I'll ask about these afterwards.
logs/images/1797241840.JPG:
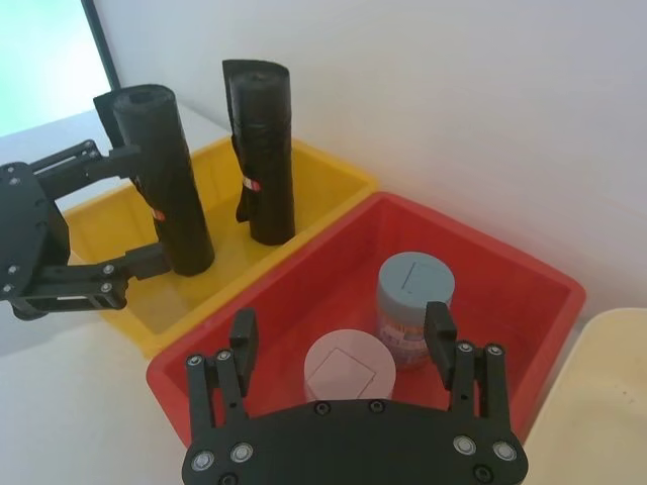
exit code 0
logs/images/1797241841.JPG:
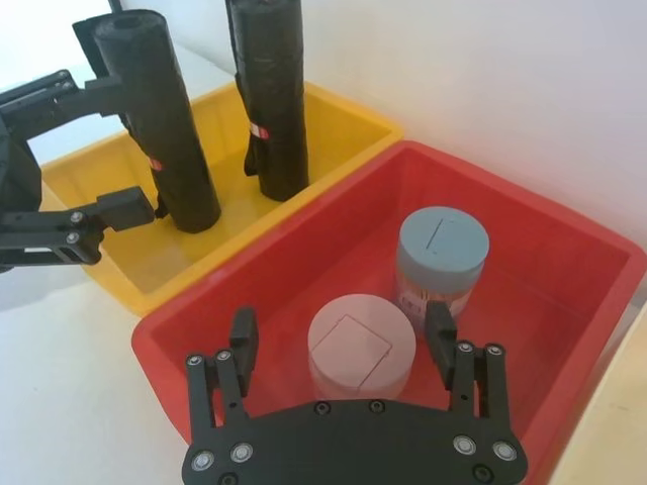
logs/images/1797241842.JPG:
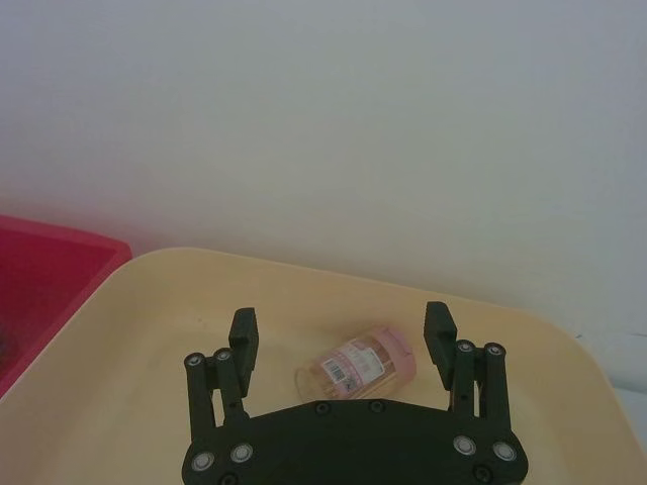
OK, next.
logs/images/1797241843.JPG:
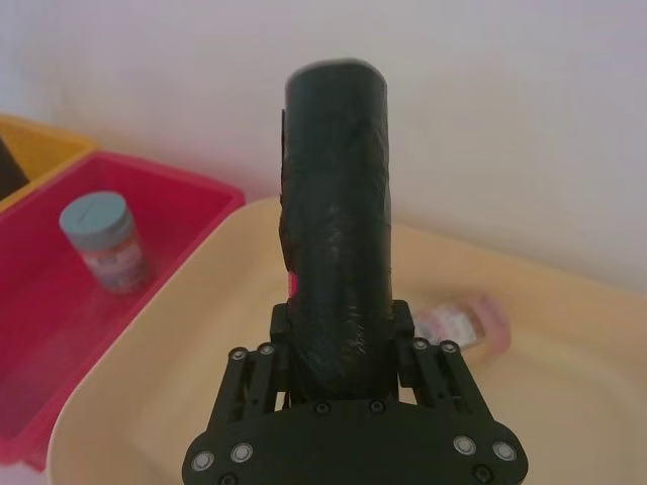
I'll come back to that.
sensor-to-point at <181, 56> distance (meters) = 0.35
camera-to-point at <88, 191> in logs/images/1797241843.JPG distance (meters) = 0.39
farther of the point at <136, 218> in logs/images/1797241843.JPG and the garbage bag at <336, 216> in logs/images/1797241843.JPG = point at <136, 218> in logs/images/1797241843.JPG
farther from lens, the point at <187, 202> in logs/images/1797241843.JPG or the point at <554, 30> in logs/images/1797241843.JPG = point at <187, 202> in logs/images/1797241843.JPG
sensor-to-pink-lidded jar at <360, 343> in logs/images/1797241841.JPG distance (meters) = 0.18
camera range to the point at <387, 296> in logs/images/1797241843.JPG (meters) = 0.15
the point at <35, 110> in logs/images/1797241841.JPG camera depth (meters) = 0.19
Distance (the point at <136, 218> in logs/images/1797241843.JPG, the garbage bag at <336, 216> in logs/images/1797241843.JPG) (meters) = 0.33
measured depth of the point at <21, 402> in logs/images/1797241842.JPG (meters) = 0.21
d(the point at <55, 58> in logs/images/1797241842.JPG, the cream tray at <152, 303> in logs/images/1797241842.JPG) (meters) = 0.20
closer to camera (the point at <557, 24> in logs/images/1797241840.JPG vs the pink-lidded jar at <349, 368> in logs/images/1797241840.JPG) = pink-lidded jar at <349, 368> in logs/images/1797241840.JPG
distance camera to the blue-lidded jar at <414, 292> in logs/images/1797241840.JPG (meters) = 0.25
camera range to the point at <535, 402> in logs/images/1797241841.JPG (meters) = 0.24
